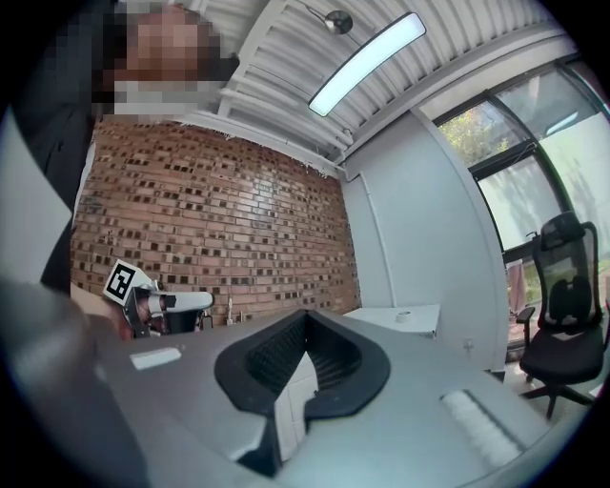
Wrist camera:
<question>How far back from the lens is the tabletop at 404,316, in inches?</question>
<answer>29.8 inches.</answer>
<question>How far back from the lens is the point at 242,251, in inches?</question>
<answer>37.4 inches.</answer>
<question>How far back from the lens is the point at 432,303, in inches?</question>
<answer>36.9 inches.</answer>
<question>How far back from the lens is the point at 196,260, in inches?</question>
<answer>29.8 inches.</answer>
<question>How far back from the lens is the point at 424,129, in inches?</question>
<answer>40.1 inches.</answer>
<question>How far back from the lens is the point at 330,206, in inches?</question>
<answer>65.8 inches.</answer>
